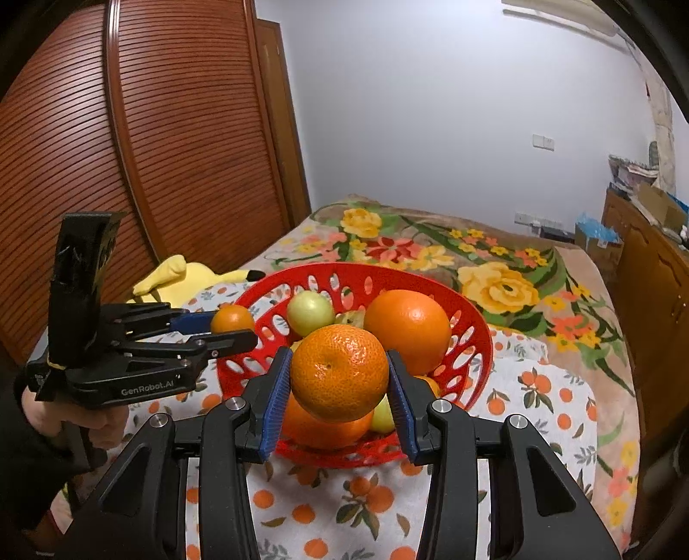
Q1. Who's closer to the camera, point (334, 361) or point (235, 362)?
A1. Point (334, 361).

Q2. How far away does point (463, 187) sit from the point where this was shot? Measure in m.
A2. About 1.746 m.

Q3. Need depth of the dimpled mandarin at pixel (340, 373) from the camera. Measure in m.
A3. About 0.096 m.

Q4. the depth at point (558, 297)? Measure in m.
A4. About 0.683 m.

